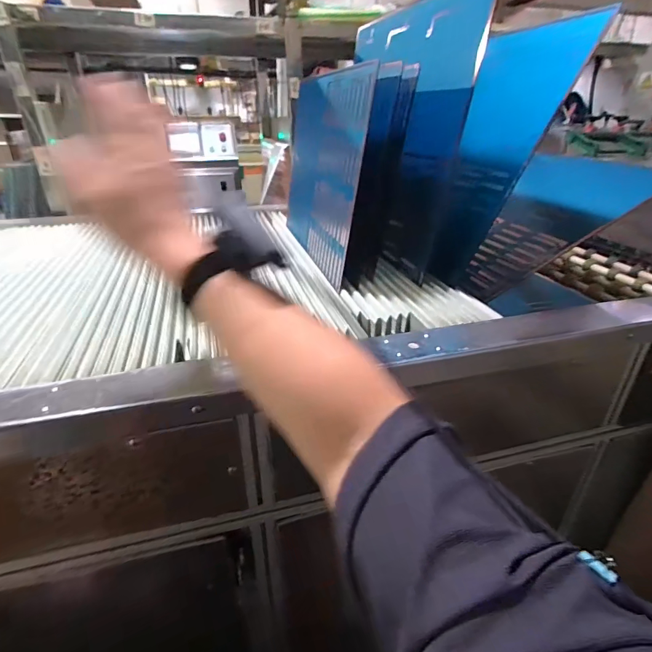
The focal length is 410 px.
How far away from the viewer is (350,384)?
281 millimetres

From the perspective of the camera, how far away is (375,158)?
546 millimetres

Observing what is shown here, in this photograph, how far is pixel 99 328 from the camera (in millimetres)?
495

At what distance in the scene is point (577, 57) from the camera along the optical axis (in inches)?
21.29

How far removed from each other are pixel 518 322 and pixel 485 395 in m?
0.335

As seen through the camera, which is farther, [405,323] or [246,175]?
[246,175]

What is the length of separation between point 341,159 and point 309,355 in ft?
1.369

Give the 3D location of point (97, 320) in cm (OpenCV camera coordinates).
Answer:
(-28.8, -0.7, 51.1)

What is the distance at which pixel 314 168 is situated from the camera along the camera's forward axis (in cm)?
74.2

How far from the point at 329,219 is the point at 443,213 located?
0.186 metres

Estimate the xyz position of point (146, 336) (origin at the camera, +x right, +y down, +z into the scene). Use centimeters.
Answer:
(-21.5, 1.3, 48.5)

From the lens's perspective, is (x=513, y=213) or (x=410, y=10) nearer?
(x=410, y=10)

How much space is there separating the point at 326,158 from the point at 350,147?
4.72 inches

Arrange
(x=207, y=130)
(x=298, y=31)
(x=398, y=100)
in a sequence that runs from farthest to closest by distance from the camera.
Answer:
(x=207, y=130)
(x=298, y=31)
(x=398, y=100)

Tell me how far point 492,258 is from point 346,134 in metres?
0.338

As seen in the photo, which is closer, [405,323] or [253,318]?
[253,318]

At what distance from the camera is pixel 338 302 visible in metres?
0.575

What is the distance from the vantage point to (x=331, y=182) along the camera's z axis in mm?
657

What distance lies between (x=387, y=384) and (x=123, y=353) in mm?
325

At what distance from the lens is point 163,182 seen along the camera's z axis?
332 mm

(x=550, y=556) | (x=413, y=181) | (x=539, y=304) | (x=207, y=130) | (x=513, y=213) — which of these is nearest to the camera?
(x=550, y=556)

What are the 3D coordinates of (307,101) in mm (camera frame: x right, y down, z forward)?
(-35, -435, 788)

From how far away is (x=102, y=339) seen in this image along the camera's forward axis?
0.478 metres
